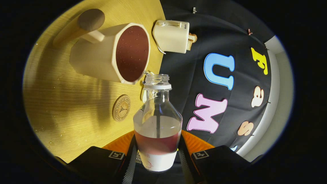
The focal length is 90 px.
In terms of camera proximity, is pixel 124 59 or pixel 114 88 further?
pixel 114 88

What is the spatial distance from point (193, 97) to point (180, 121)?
61.9 cm

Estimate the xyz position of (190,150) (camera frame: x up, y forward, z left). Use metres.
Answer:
(-0.072, 0.079, -0.030)

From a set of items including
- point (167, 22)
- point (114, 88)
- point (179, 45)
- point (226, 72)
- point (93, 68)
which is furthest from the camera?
point (226, 72)

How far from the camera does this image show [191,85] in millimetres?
685

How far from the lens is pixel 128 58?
13.0 centimetres

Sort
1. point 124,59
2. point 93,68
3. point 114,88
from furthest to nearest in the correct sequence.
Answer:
point 114,88
point 124,59
point 93,68

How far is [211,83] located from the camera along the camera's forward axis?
0.663 metres

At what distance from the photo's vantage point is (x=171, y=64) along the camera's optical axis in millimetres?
694

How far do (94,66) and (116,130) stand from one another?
9.67 inches

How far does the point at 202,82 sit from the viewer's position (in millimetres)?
672

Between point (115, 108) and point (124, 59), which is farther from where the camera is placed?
point (115, 108)

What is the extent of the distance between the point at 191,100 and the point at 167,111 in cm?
62.9

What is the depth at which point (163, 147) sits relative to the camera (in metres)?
0.093

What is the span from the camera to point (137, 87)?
1.114 ft

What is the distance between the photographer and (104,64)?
0.065 metres

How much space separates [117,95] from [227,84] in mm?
778

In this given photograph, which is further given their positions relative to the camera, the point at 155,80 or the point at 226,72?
the point at 226,72

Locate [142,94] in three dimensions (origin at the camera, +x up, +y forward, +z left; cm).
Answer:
(-1.4, 37.9, 8.5)

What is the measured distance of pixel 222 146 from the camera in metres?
0.069

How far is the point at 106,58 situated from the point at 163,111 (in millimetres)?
82

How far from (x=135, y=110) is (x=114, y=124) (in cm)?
12.3

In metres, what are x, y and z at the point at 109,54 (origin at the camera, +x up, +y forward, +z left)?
(0.034, 0.058, 0.042)
